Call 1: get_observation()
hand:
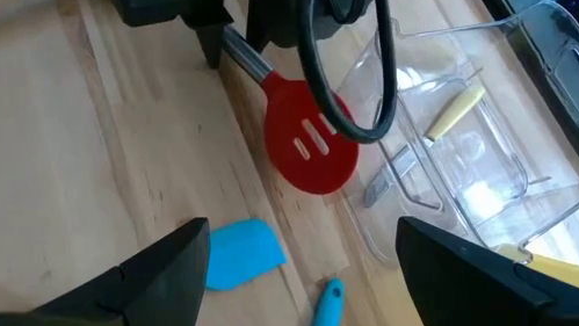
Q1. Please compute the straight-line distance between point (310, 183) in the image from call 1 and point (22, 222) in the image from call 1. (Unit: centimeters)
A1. 18.5 centimetres

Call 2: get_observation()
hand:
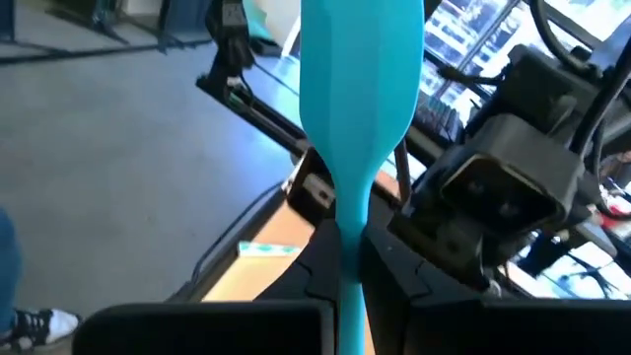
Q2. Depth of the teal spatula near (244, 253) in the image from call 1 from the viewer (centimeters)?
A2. 25.7 centimetres

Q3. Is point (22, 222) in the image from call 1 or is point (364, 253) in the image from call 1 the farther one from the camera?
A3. point (364, 253) in the image from call 1

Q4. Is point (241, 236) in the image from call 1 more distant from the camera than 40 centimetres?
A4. no

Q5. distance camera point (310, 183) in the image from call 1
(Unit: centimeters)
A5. 27.5 centimetres

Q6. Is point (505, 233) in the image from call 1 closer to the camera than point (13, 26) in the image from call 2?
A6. yes

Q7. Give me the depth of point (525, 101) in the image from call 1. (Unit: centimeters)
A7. 47.2 centimetres

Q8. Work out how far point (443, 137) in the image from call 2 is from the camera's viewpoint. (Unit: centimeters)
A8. 91.5 centimetres

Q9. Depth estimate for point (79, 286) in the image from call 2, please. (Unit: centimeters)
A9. 100.7 centimetres

